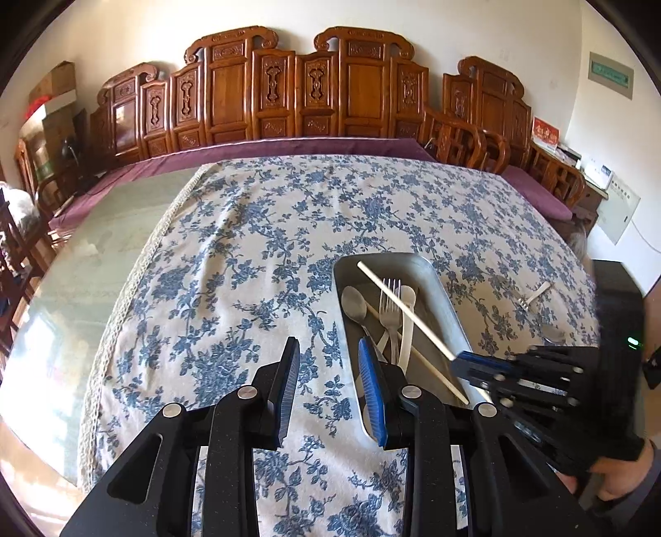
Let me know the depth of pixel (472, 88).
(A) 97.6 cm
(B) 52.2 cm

A

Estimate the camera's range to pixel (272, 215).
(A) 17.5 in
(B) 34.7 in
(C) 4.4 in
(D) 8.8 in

A

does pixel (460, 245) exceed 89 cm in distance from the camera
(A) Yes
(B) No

B

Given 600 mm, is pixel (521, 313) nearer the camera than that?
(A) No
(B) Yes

B

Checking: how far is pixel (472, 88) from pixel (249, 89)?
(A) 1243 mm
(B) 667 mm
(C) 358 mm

A

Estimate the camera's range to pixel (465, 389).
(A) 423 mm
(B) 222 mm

B

